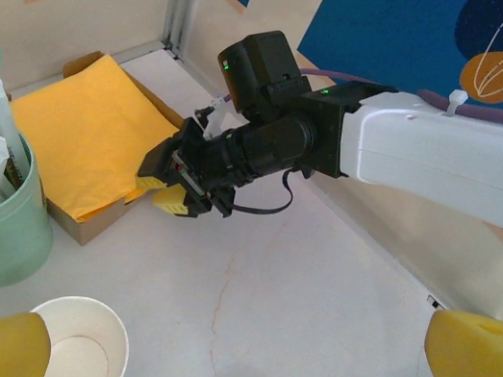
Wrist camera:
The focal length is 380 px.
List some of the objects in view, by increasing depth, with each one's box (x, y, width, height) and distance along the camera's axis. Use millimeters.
cardboard box: [47, 52, 136, 193], 434 mm
yellow padded envelope: [12, 56, 165, 165], 498 mm

